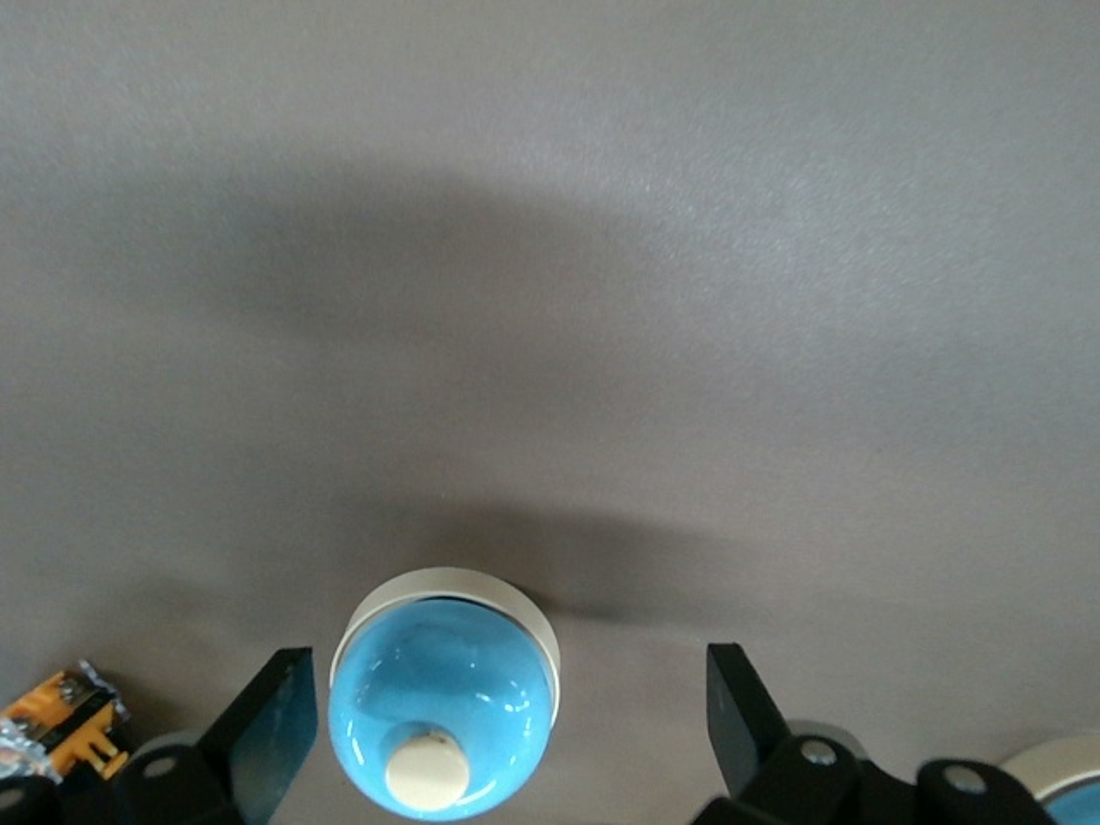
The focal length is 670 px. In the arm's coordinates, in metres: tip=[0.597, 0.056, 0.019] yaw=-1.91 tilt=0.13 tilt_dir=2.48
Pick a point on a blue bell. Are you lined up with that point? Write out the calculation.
Blue bell: at (444, 715)
Where the gripper would land: (510, 657)
Gap right in the image: about -0.015 m
Gap up in the image: about -0.008 m
Image right, in the arm's axes = (cos(yaw), sin(yaw)) = (cos(-1.91), sin(-1.91)) = (-0.333, -0.943)
Image up, in the arm's axes = (-sin(yaw), cos(yaw)) = (0.943, -0.333)
Move = gap right * image right + gap up * image up = -0.015 * (-0.333, -0.943) + (-0.008) * (0.943, -0.333) = (-0.003, 0.017) m
Target = tip + move = (0.597, 0.056) + (-0.003, 0.017) = (0.594, 0.073) m
Distance to move = sqrt((-0.003)^2 + 0.017^2) = 0.017 m
Lined up (within 0.02 m)? 0.017 < 0.02, so yes
